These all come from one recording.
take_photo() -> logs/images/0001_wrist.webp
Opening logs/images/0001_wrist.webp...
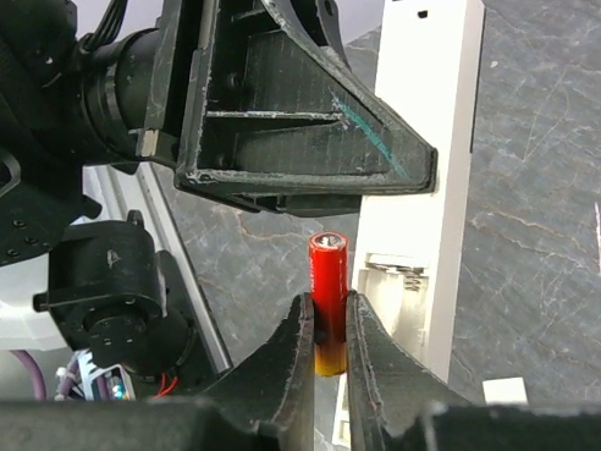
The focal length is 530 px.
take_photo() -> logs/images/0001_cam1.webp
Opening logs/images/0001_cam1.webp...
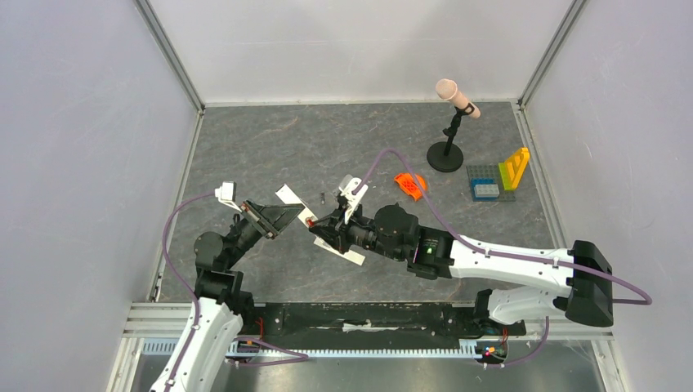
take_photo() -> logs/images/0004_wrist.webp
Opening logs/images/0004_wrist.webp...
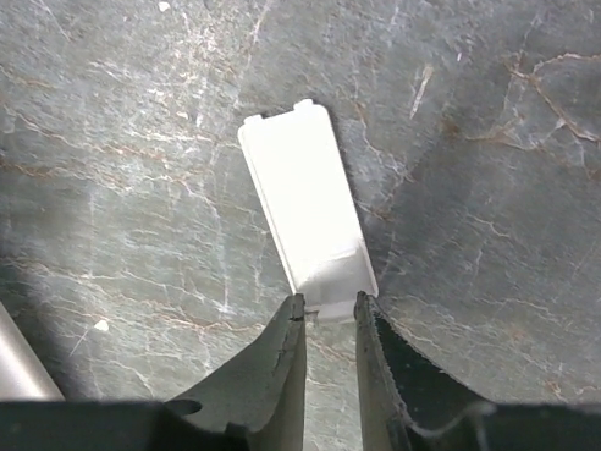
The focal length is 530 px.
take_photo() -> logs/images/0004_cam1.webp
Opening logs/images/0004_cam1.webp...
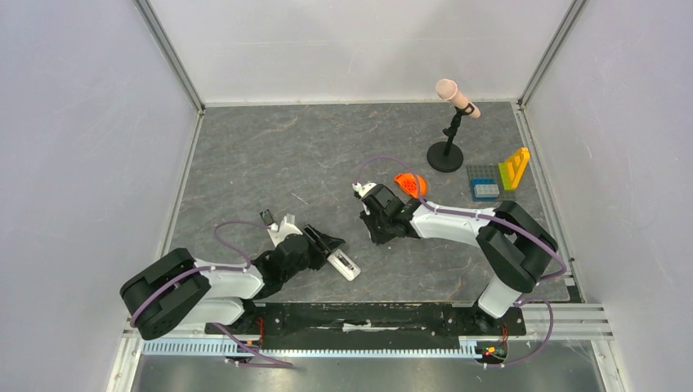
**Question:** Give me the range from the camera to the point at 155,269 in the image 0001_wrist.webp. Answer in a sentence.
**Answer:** It's roughly 15.3 inches from the lens.

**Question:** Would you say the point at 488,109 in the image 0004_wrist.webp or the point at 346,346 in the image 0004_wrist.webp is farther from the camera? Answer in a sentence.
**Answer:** The point at 346,346 in the image 0004_wrist.webp is farther.

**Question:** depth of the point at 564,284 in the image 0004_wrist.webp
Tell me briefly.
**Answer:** Roughly 5.5 inches.

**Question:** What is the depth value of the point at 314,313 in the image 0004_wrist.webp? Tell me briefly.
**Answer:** 6.1 inches.

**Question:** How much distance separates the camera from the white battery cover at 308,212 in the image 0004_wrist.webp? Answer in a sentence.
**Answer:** It's about 5.6 inches away.

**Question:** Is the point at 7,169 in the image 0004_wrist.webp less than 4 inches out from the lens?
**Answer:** no

